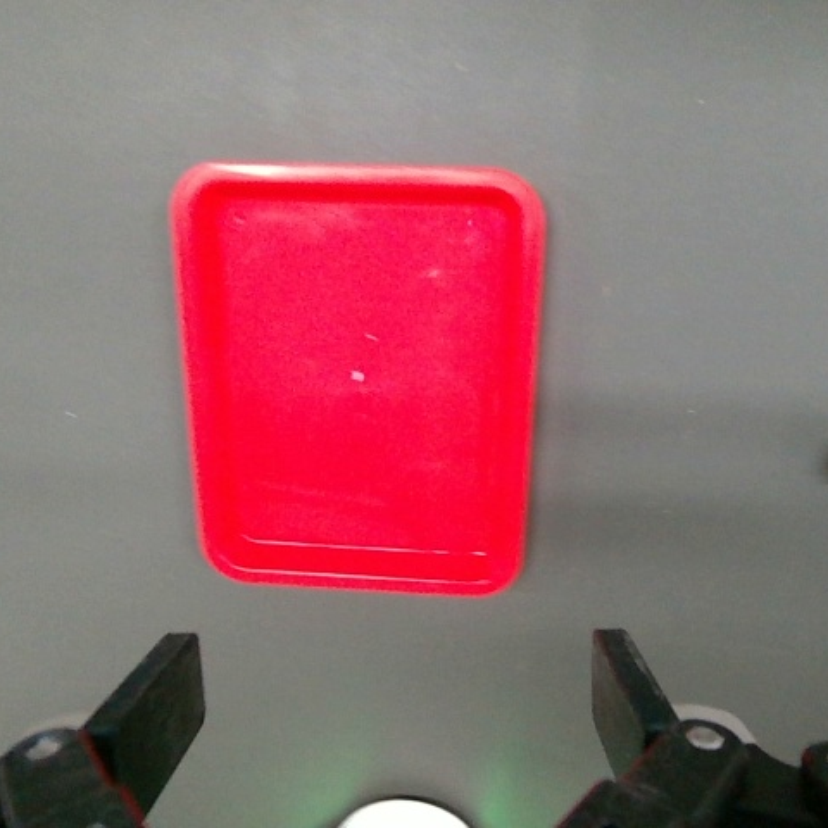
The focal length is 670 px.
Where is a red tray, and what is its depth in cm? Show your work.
Location: (361, 301)
Endpoints: (350, 586), (359, 166)
Span in the image = √((359 - 350)² + (586 - 166)²) = 420 px
Actual span ≈ 32.7 cm
Depth = focal length × actual span / span in the image = 670 × 32.7 / 420 = 52.2 cm
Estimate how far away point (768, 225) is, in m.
0.48
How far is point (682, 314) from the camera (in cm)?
49.9
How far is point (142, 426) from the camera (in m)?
0.56
